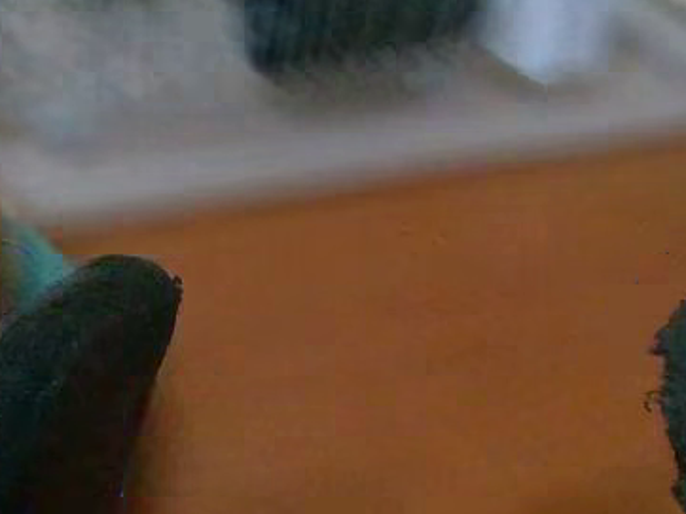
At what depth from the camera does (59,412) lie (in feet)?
0.228

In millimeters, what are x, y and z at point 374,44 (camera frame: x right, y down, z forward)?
(15, -103, 366)

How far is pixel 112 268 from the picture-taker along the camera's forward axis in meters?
0.093

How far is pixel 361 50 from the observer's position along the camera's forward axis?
0.365 metres

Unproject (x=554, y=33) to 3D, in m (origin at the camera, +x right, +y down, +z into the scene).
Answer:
(0.107, -0.113, 0.376)

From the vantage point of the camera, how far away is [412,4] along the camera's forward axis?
36.2 centimetres

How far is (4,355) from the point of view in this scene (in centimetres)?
7.2

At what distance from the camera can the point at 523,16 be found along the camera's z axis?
377 millimetres

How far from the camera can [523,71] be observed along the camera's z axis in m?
0.418

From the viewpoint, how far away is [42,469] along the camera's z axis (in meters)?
0.066

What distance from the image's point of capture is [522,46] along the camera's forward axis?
386 millimetres
